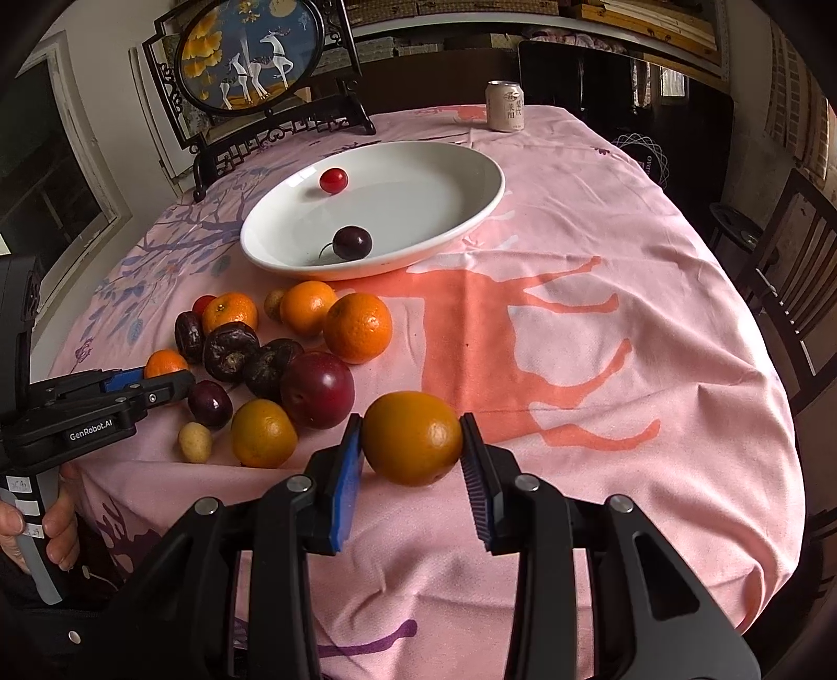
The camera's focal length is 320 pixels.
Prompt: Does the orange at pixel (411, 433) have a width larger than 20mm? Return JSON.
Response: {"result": true}

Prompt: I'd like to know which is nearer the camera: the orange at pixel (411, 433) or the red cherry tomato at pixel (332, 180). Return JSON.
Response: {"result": "orange"}

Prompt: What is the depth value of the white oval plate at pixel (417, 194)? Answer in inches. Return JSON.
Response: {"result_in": 12.1}

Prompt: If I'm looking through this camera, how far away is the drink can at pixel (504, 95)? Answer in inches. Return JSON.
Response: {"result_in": 15.5}

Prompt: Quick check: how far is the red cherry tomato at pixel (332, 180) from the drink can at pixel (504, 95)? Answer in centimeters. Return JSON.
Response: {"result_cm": 33.0}

